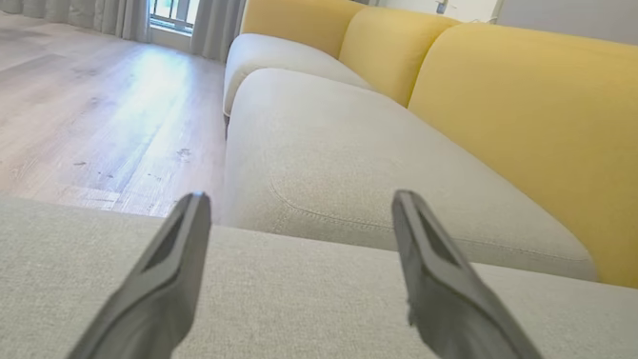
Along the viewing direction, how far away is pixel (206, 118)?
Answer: Estimated at 206.0 cm.
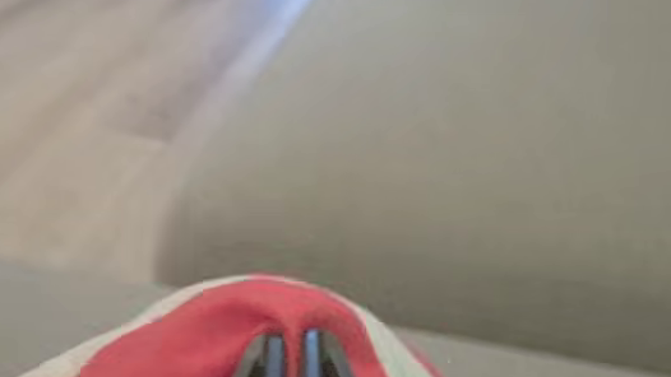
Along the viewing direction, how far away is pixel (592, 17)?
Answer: Estimated at 76.2 cm.
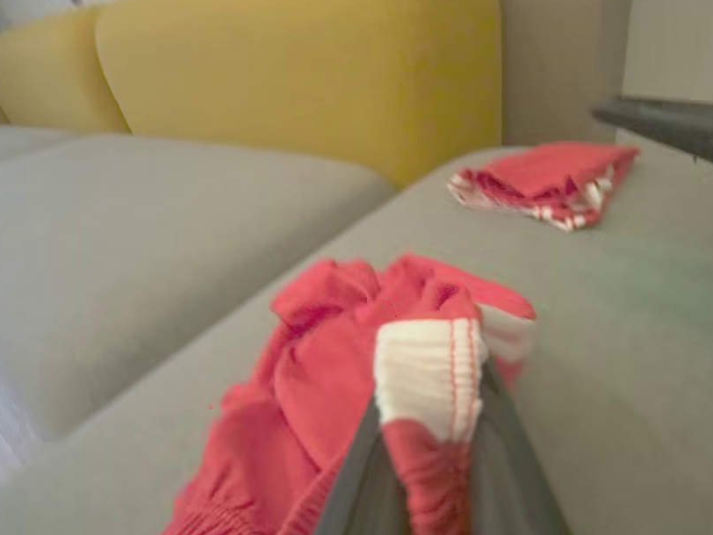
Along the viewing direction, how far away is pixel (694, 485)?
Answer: Estimated at 18.8 cm.
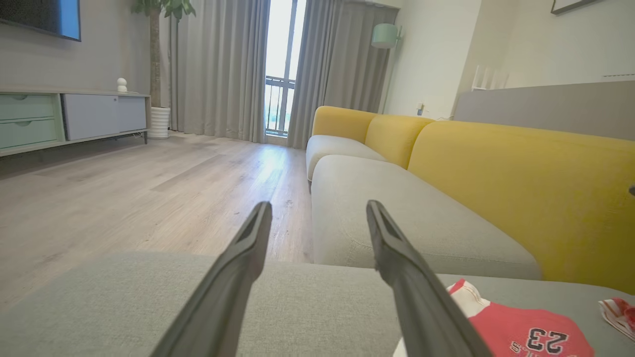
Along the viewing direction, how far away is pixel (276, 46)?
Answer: Estimated at 340.8 cm.
